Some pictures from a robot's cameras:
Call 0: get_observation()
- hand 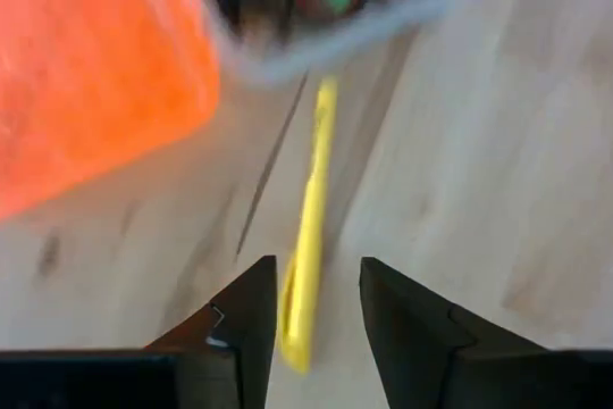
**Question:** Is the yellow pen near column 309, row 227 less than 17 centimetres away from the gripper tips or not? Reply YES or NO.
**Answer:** YES.

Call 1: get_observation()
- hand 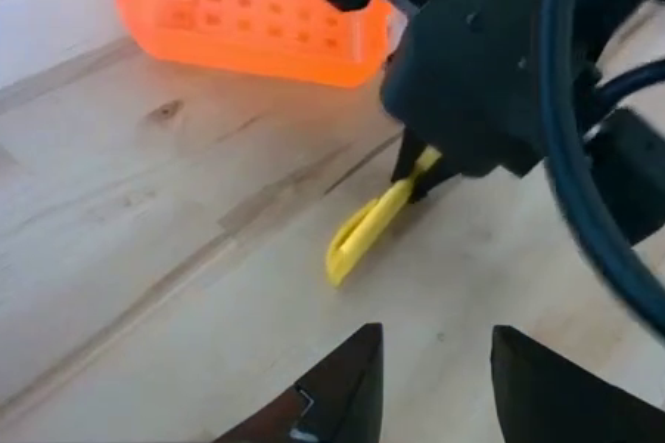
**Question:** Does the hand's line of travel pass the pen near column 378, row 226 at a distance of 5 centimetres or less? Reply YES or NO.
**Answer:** YES.

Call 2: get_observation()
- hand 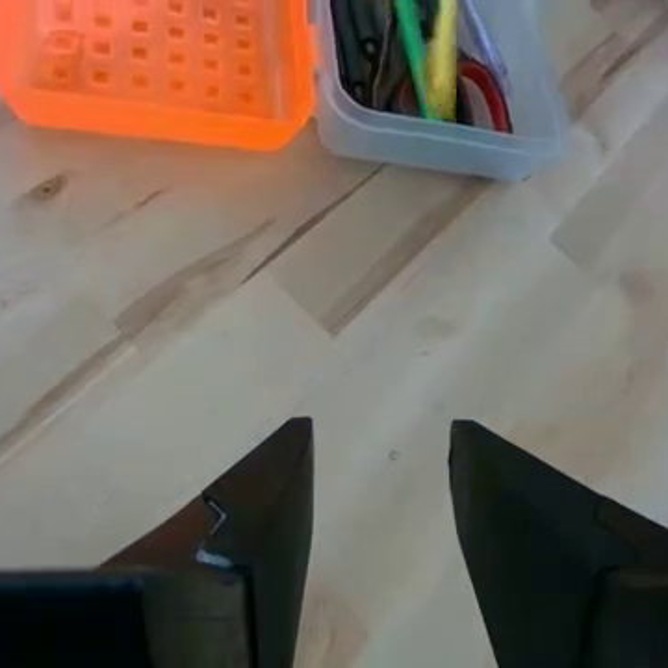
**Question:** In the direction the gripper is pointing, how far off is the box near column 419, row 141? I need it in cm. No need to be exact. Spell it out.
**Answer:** Twenty centimetres.

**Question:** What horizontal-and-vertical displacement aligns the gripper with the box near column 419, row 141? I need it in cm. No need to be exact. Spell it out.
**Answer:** Right by three centimetres; up by five centimetres.

